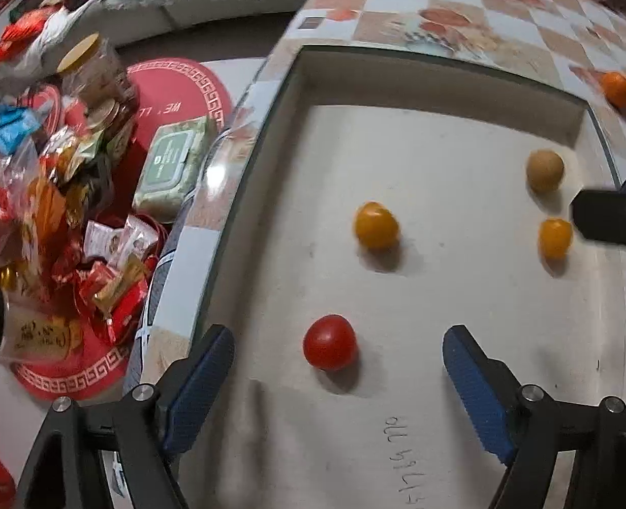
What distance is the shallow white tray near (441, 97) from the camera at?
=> Approx. 18.2 centimetres.
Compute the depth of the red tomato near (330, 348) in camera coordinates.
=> Approx. 12.0 centimetres.
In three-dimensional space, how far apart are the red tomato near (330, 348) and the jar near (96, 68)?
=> Approx. 63.5 centimetres.
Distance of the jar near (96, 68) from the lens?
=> Approx. 40.6 centimetres.
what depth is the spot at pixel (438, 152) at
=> Approx. 16.9 centimetres.
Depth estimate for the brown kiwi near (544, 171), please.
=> Approx. 13.4 centimetres.
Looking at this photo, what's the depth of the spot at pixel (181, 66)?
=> Approx. 55.6 centimetres.
